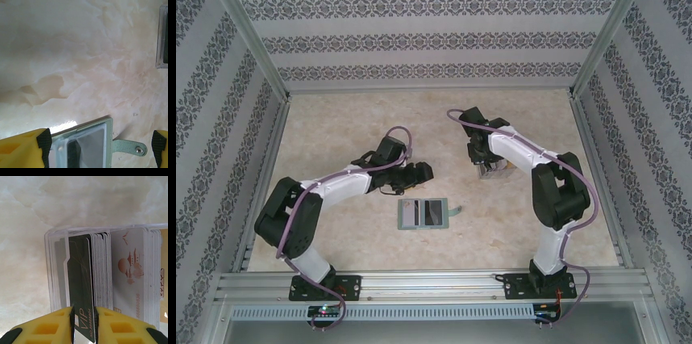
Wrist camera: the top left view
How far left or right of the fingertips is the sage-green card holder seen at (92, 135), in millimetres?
left by 11 millimetres
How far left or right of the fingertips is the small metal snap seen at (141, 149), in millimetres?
right by 59 millimetres
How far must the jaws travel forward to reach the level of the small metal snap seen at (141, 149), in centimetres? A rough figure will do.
approx. 7 centimetres
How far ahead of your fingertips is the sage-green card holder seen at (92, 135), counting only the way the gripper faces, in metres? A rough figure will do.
approx. 0.06 metres
